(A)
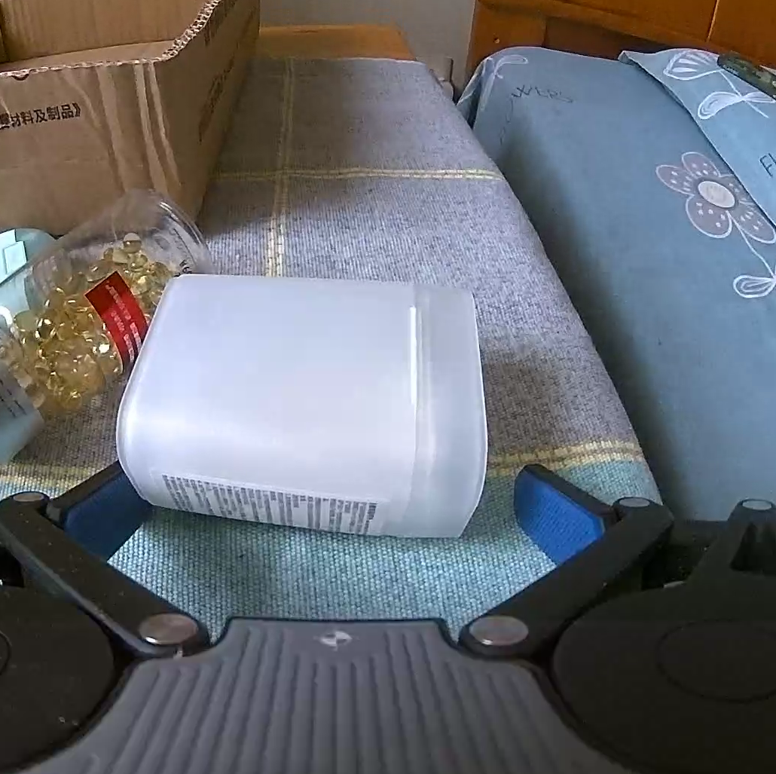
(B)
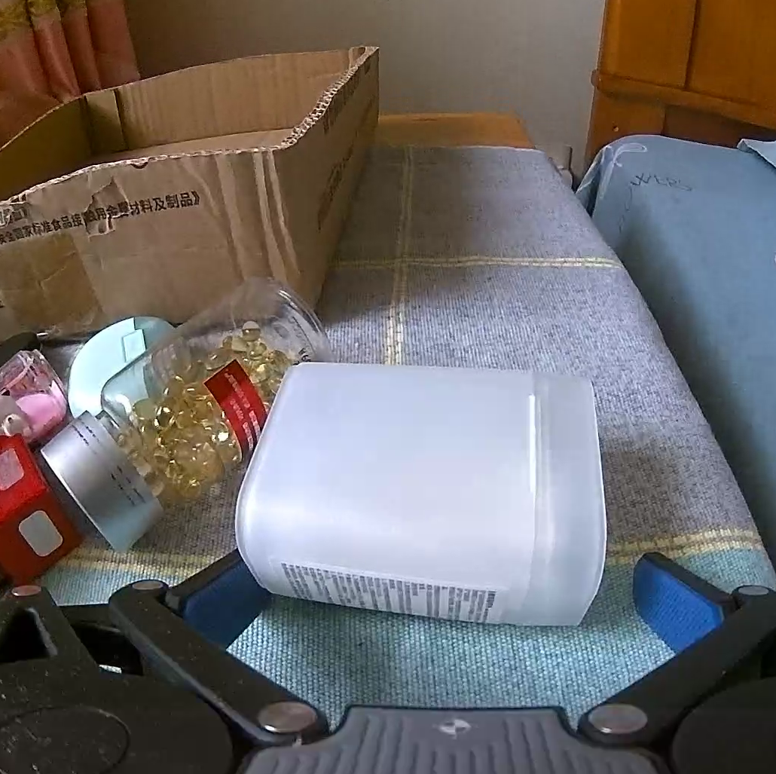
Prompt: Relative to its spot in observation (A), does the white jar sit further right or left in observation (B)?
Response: right

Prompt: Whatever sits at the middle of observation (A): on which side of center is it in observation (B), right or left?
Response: right

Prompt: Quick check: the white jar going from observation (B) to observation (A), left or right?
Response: left

